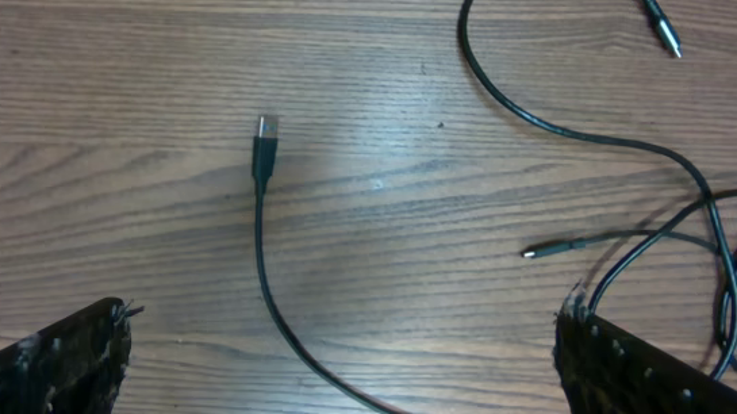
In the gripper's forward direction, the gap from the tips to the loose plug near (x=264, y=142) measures 194mm.
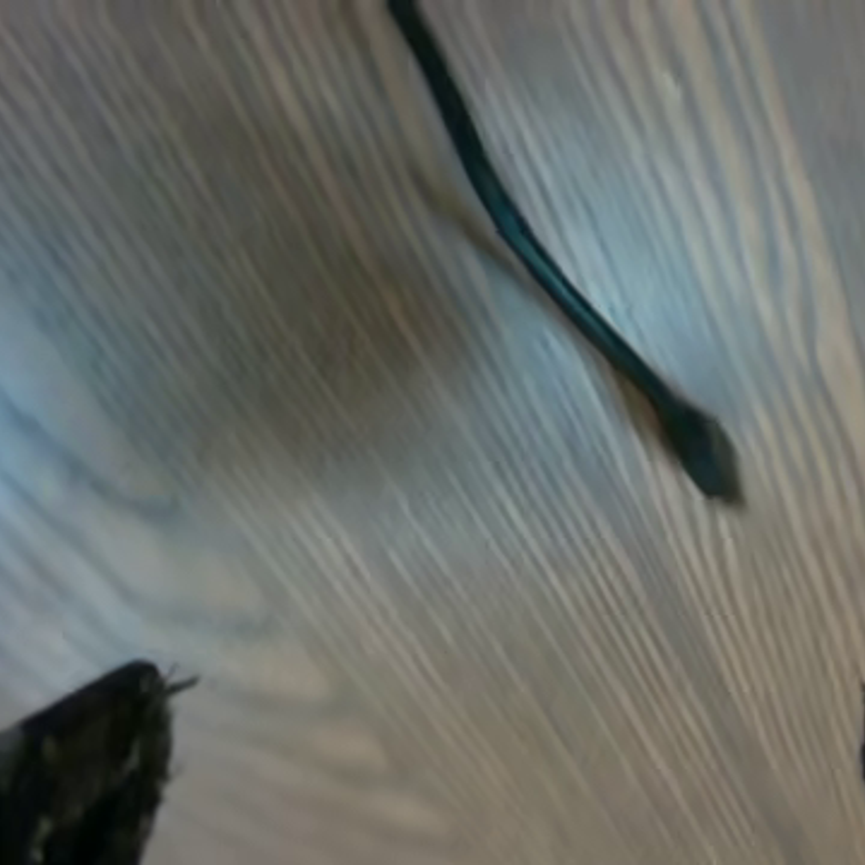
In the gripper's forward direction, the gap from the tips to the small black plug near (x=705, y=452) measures 108mm.
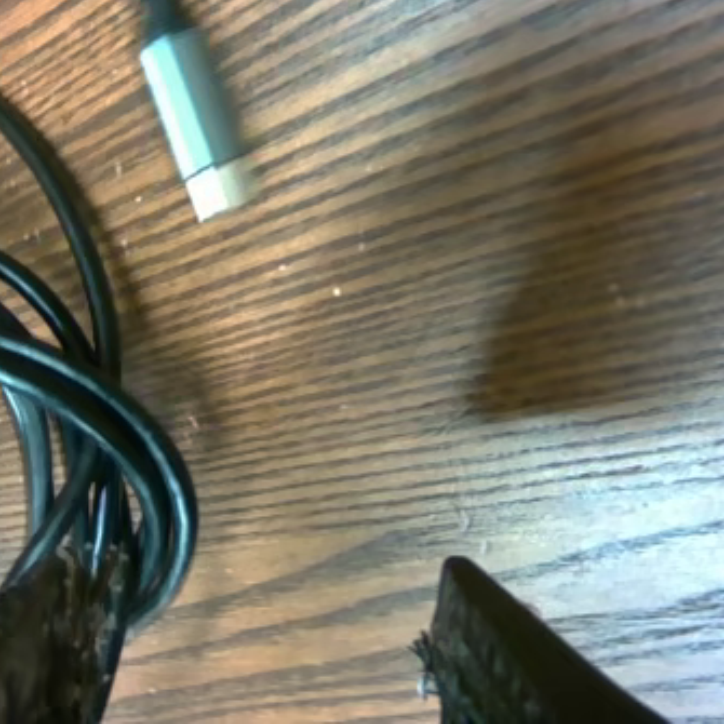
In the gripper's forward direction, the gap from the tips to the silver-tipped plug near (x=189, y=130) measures 48mm.
